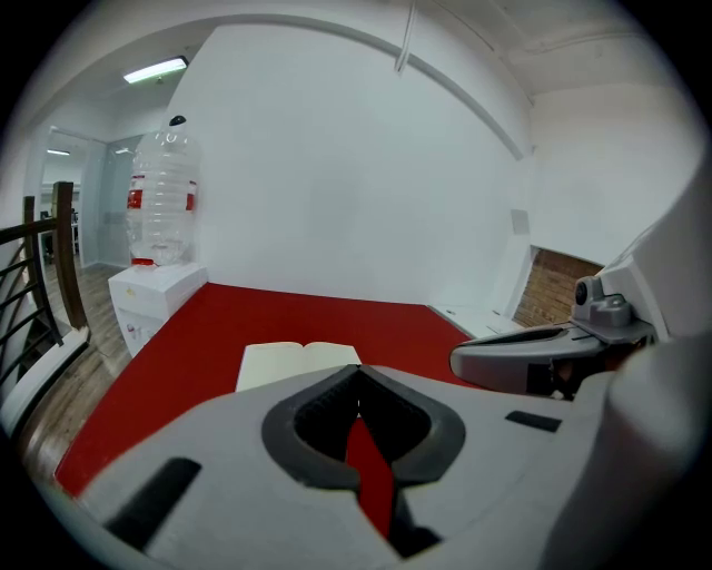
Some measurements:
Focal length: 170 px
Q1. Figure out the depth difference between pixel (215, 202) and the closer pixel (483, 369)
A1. 423 mm

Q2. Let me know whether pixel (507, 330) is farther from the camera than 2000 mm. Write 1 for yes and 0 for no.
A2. 0

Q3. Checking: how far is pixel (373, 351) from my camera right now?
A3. 490 mm

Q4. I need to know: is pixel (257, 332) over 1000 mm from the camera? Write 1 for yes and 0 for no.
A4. 0

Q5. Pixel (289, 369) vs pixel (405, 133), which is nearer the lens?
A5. Pixel (289, 369)

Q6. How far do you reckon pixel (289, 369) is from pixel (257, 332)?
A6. 173 mm

